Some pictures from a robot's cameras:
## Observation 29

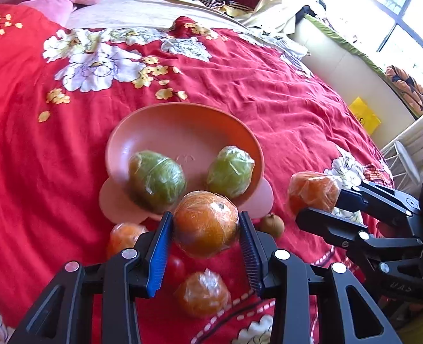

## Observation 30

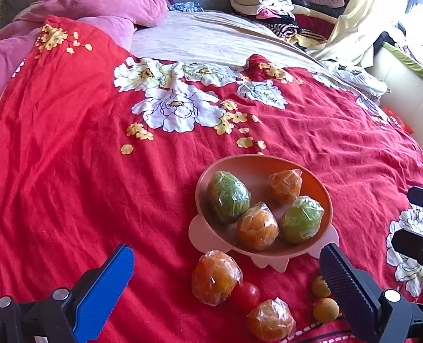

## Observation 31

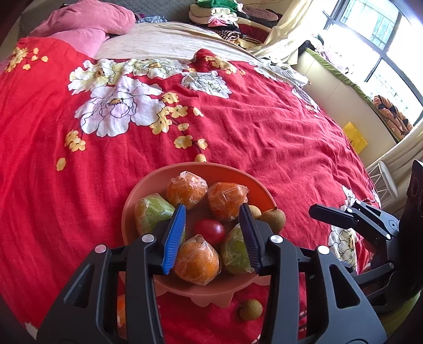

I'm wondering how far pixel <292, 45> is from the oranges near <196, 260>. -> 70.4 in
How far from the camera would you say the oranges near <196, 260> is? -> 4.3 in
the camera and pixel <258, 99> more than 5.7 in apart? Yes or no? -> Yes
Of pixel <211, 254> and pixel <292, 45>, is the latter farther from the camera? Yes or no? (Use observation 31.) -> Yes
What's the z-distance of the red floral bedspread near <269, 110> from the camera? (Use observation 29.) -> 11.3 in
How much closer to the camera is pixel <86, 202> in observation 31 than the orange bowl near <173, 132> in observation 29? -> 3.4 in
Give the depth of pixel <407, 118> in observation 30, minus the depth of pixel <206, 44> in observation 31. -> 25.4 in
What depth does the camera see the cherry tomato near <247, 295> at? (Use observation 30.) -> 6.7 in
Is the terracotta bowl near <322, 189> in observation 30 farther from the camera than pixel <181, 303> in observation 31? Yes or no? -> Yes
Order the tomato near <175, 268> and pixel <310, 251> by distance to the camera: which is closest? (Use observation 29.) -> The tomato near <175, 268>
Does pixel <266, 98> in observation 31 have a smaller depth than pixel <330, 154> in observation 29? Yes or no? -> No
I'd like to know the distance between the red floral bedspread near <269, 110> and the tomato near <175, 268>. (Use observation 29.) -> 10.1 in
